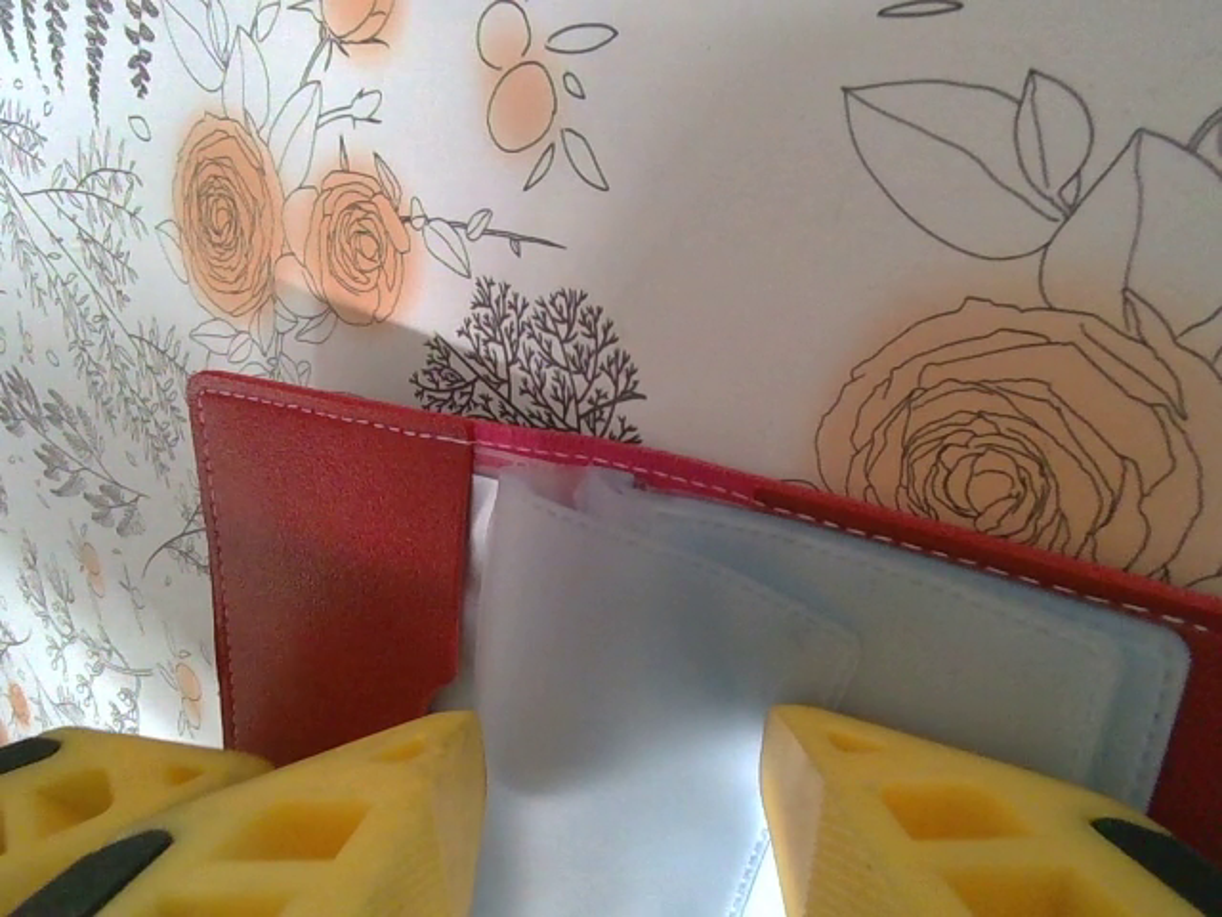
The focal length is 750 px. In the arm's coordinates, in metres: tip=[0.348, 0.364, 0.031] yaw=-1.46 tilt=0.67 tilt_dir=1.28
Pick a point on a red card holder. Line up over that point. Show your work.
Red card holder: pixel (337, 495)
Where the gripper would land: (654, 719)
Gap right in the image ≈ -0.057 m
Gap up in the image ≈ 0.024 m
Image right, in the arm's axes = (cos(yaw), sin(yaw)) = (cos(-1.46), sin(-1.46)) = (0.111, -0.994)
Image up, in the arm's axes = (-sin(yaw), cos(yaw)) = (0.994, 0.111)
Move = gap right × image right + gap up × image up = -0.057 × (0.111, -0.994) + 0.024 × (0.994, 0.111) = (0.018, 0.059) m
Goal = tip + move = (0.348, 0.364) + (0.018, 0.059) = (0.366, 0.423) m
Length of the move = √(0.018² + 0.059²) = 0.062 m
Lined up before the move (within 0.02 m)? 0.062 ≥ 0.02, so no
